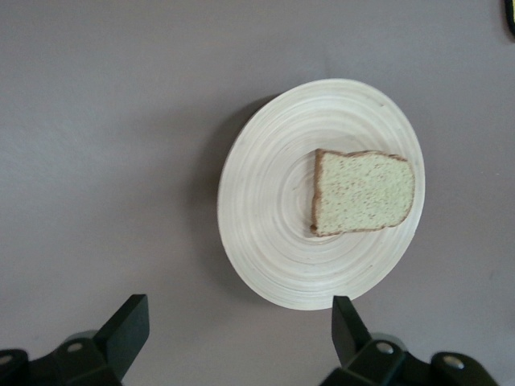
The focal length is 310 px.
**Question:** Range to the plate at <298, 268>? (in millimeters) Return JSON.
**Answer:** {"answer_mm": 427}

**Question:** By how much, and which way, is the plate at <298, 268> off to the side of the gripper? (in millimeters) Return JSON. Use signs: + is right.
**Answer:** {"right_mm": 62}

